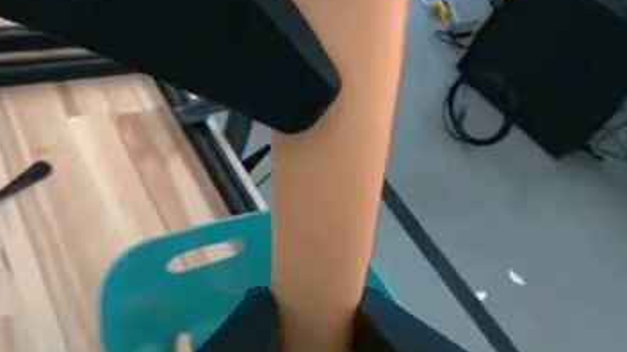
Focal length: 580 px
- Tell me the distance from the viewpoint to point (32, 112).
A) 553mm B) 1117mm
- A
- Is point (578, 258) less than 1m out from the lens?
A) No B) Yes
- A
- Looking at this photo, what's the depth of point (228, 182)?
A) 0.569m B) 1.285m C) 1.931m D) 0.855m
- A
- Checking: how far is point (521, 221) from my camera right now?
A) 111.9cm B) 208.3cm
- B
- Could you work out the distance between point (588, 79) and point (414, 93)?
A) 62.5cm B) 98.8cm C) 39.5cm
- A
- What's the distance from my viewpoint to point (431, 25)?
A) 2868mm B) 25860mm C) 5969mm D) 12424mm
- A
